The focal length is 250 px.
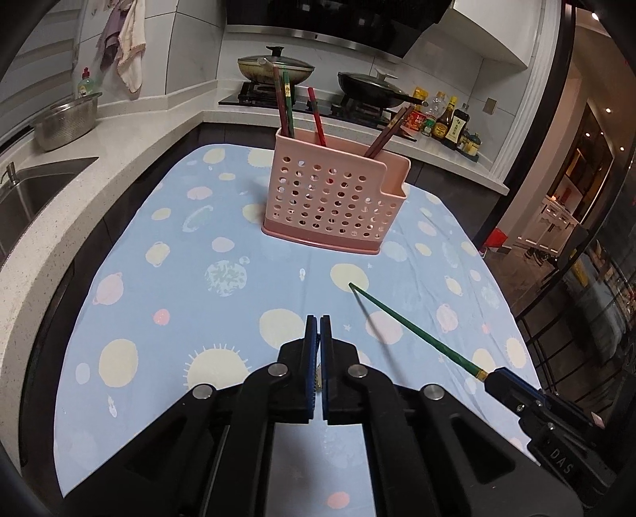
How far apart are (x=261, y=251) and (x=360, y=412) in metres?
0.28

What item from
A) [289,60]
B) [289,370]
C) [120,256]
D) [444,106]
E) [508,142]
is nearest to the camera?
[289,370]

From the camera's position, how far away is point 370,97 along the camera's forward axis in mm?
824

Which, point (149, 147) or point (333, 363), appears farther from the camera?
point (149, 147)

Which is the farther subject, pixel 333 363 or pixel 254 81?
pixel 254 81

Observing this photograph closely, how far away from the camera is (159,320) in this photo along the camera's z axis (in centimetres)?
21.2

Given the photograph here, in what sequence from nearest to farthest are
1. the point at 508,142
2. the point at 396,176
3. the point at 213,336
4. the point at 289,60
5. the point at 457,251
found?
the point at 213,336 < the point at 396,176 < the point at 457,251 < the point at 289,60 < the point at 508,142

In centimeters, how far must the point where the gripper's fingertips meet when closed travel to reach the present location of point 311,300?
15.6

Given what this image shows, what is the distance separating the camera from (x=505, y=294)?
1.68 metres

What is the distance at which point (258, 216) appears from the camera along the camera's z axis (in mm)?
368

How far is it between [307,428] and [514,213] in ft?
8.08

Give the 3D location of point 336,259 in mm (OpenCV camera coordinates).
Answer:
(26, 2, 346)

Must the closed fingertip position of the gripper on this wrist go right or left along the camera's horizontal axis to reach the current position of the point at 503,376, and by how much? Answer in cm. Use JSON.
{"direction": "right", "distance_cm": 13.1}

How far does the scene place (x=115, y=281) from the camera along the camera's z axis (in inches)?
8.62

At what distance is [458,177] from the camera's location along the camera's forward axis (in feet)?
2.81

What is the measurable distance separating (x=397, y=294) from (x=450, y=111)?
1.20 meters

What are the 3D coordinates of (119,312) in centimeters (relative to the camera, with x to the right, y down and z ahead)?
(-21.9, 6.0, 19.9)

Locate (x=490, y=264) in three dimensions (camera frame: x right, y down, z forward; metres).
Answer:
(1.656, 0.058, 1.933)

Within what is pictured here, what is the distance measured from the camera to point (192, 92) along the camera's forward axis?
702 millimetres

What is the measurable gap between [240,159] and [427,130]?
3.470ft

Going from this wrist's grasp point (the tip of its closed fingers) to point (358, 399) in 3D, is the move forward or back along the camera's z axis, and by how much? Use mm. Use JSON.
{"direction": "back", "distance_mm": 61}

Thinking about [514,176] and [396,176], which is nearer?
[396,176]

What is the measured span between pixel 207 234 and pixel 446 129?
126.2 cm

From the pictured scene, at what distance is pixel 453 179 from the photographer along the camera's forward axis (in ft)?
2.83

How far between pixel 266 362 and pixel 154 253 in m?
0.20

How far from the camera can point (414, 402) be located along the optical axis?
0.07m

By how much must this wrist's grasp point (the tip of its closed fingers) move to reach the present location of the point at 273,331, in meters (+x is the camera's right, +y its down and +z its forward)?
(-0.047, 0.042, 0.114)
